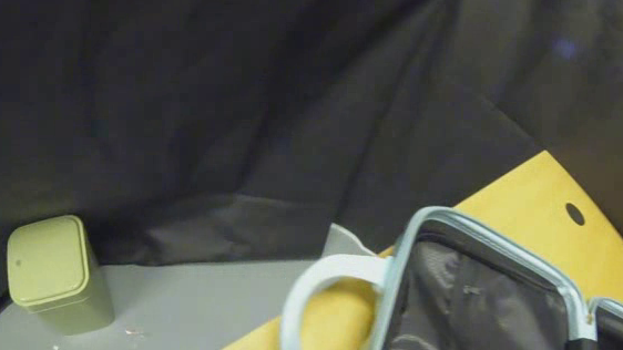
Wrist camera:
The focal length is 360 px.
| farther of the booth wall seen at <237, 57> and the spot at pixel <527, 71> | spot at pixel <527, 71> |
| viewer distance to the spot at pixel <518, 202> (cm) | 47.8 |
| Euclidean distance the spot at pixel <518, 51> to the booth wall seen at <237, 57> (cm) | 54.4 |
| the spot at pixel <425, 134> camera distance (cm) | 83.8 |
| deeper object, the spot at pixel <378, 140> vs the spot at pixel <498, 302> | spot at pixel <378, 140> |
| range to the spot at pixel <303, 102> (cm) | 72.8 |
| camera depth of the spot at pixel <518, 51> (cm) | 61.4 |
